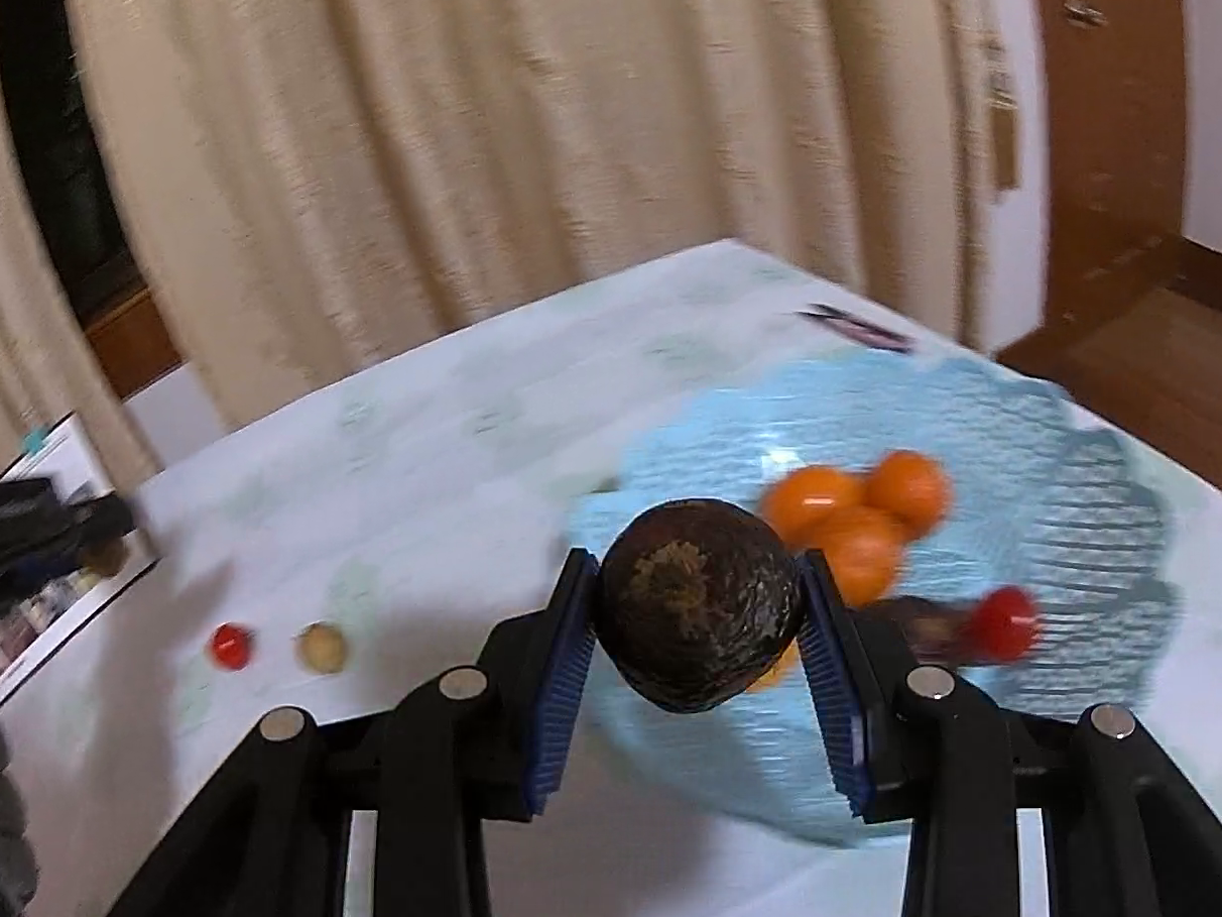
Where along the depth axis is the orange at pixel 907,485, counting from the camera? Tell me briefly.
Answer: The camera is 23.6 centimeters from the orange at pixel 907,485.
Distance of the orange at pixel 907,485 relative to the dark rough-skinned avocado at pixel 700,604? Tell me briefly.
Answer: Roughly 15.9 centimeters in a straight line.
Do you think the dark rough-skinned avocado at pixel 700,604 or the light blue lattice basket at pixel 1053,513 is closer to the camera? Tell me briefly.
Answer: I'd say the dark rough-skinned avocado.
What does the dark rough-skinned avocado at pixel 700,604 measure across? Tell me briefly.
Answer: roughly 3.9 centimeters
